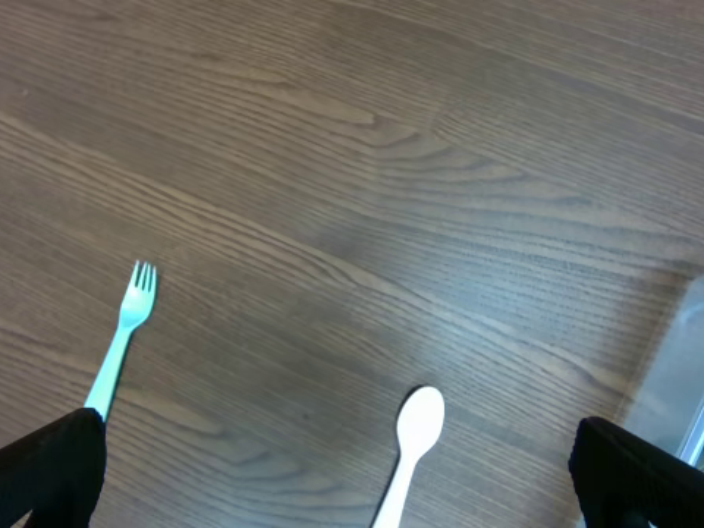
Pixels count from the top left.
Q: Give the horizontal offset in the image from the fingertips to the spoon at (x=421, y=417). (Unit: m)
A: 0.060 m right
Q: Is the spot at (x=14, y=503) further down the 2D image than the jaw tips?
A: yes
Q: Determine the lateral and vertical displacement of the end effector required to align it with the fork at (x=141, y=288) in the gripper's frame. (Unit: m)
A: 0.166 m left / 0.116 m down
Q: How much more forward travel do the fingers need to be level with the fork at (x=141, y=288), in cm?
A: 27.1 cm
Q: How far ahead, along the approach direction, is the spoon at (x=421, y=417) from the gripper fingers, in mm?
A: 204 mm
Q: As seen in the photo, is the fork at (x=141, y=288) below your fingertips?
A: no
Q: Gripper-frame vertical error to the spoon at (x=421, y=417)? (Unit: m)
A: 0.191 m down
